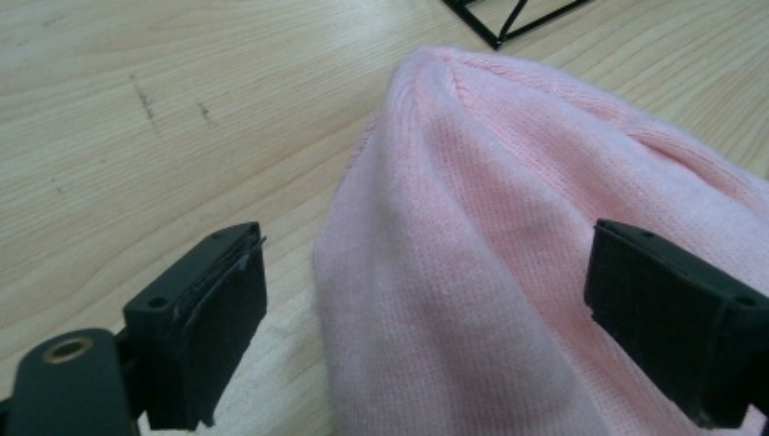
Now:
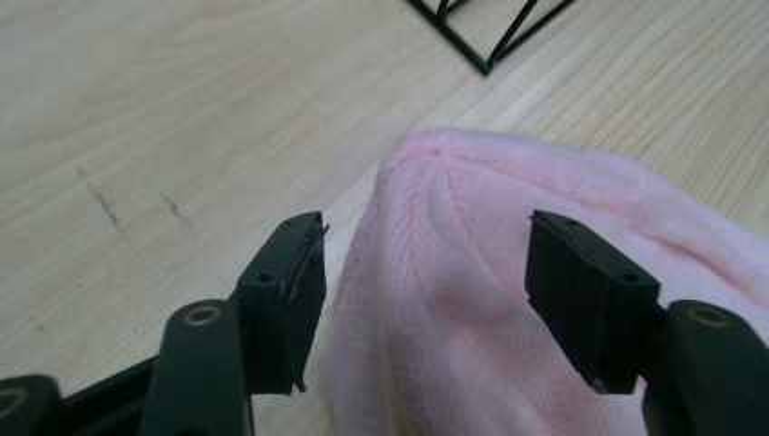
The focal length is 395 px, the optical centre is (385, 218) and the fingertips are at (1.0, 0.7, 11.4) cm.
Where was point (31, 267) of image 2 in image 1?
[67, 141]
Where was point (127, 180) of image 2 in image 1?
[170, 87]
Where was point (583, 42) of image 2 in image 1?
[584, 37]
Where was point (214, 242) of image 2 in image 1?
[233, 142]
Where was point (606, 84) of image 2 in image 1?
[605, 68]
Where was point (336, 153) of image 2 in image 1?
[356, 89]
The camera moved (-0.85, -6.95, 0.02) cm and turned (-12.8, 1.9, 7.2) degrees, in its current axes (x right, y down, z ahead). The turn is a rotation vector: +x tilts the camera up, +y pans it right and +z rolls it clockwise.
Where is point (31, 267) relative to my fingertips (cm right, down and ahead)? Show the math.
Match in image 1: (67, 141)
Lens distortion: small
Corrected for the turn = (67, 141) rotated by (12.8, -1.9, -7.2) degrees = (10, 87)
Parallax in y = 87 - 267 = -180 px
Pixels from centre = 87 - 218 = -131 px
Depth = (focal length · move down - pixels from centre · move ahead) / parallax = (395 · (-6.95) - (-131) · 0.02) / (-180) = (-2745.25 - (-2.62)) / (-180) = -2742.63 / (-180) = 15.2 cm
Right of the camera ≈ -13.8 cm
Down from the camera ≈ 1.9 cm
Offset = (right, down, depth) - fingertips = (-13.8, 1.9, 15.2) - (1.0, 0.7, 11.4) = (-14.8, 1.2, 3.8) cm
Between the fingers? no
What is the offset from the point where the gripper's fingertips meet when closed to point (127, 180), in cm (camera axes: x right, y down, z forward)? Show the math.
Match in image 1: (170, 87)
Lens distortion: small
Corrected for the turn = (170, 87) rotated by (12.8, -1.9, -7.2) degrees = (107, 9)
Parallax in y = 9 - 180 = -171 px
Pixels from centre = 9 - 218 = -209 px
Depth = (focal length · move down - pixels from centre · move ahead) / parallax = (395 · (-6.95) - (-209) · 0.02) / (-171) = (-2745.25 - (-4.18)) / (-171) = -2741.07 / (-171) = 16.0 cm
Right of the camera = (x - centre x) · depth / focal length = (127 - 385) · 16.0 / 395 = -10.5 cm
Down from the camera = (y - centre y) · depth / focal length = (180 - 218) · 16.0 / 395 = -1.5 cm
Offset = (right, down, depth) - fingertips = (-10.5, -1.5, 16.0) - (1.0, 0.7, 11.4) = (-11.5, -2.2, 4.6) cm
Between the fingers? no
